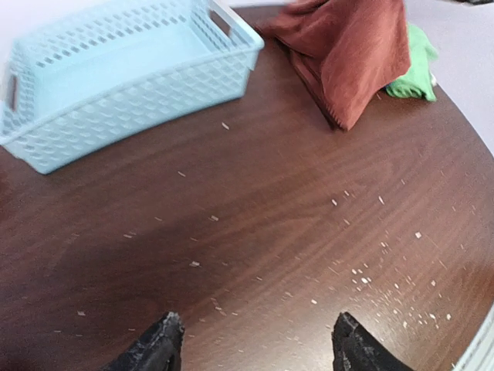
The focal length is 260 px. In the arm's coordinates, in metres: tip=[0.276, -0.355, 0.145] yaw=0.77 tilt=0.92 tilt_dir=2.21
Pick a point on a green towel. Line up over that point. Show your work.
Green towel: pixel (414, 84)
Where the gripper would land: (230, 322)
Gap right in the picture: about 0.272 m
Gap up in the picture: about 0.320 m
Picture right, in the arm's axes = (cos(yaw), sin(yaw)) = (cos(0.77), sin(0.77)) = (0.718, 0.696)
Picture up, in the arm's axes = (-sin(yaw), cos(yaw)) = (-0.696, 0.718)
Move = gap right * picture right + gap up * picture up = 0.272 * (0.718, 0.696) + 0.320 * (-0.696, 0.718) = (-0.027, 0.419) m
Goal = tip + move = (0.276, -0.355) + (-0.027, 0.419) = (0.249, 0.064) m
Distance to move = sqrt((-0.027)^2 + 0.419^2) = 0.420 m
Lined up to begin with (within 0.02 m)? 0.420 >= 0.02, so no
